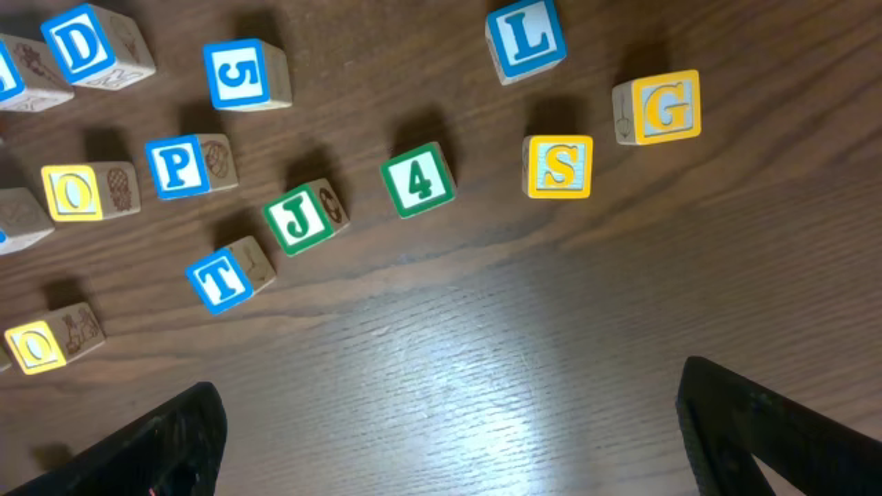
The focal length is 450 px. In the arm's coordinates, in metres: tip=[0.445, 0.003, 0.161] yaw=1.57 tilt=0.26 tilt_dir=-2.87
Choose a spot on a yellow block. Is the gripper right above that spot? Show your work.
Yellow block: pixel (69, 179)
Spot straight below the gripper: (459, 254)
Error right in the picture ≈ -0.206 m
Error up in the picture ≈ 0.044 m
Picture right, in the arm's axes = (cos(yaw), sin(yaw)) = (cos(1.57), sin(1.57)) = (0.001, 1.000)
Picture up, in the arm's axes = (-sin(yaw), cos(yaw)) = (-1.000, 0.001)
Move = error right × picture right + error up × picture up = -0.206 × (0.001, 1.000) + 0.044 × (-1.000, 0.001) = (-0.044, -0.206) m
Target = tip + move = (0.445, 0.003) + (-0.044, -0.206) = (0.401, -0.203) m
Length of the move = √((-0.044)² + (-0.206)²) = 0.211 m
Lined up (within 0.02 m)? 0.211 ≥ 0.02, so no
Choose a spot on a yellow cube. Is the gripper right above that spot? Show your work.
Yellow cube: pixel (656, 102)
Spot straight below the gripper: (459, 254)
Error right in the picture ≈ 0.092 m
Error up in the picture ≈ 0.080 m
Picture right, in the arm's axes = (cos(yaw), sin(yaw)) = (cos(1.57), sin(1.57)) = (0.001, 1.000)
Picture up, in the arm's axes = (-sin(yaw), cos(yaw)) = (-1.000, 0.001)
Move = error right × picture right + error up × picture up = 0.092 × (0.001, 1.000) + 0.080 × (-1.000, 0.001) = (-0.080, 0.092) m
Target = tip + move = (0.445, 0.003) + (-0.080, 0.092) = (0.365, 0.095) m
Length of the move = √((-0.080)² + 0.092²) = 0.122 m
Lined up (within 0.02 m)? 0.122 ≥ 0.02, so no
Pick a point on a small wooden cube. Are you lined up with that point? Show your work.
Small wooden cube: pixel (50, 342)
Spot straight below the gripper: (459, 254)
Error right in the picture ≈ -0.239 m
Error up in the picture ≈ -0.051 m
Picture right, in the arm's axes = (cos(yaw), sin(yaw)) = (cos(1.57), sin(1.57)) = (0.001, 1.000)
Picture up, in the arm's axes = (-sin(yaw), cos(yaw)) = (-1.000, 0.001)
Move = error right × picture right + error up × picture up = -0.239 × (0.001, 1.000) + (-0.051) × (-1.000, 0.001) = (0.051, -0.239) m
Target = tip + move = (0.445, 0.003) + (0.051, -0.239) = (0.496, -0.236) m
Length of the move = √(0.051² + (-0.239)²) = 0.244 m
Lined up (within 0.02 m)? 0.244 ≥ 0.02, so no
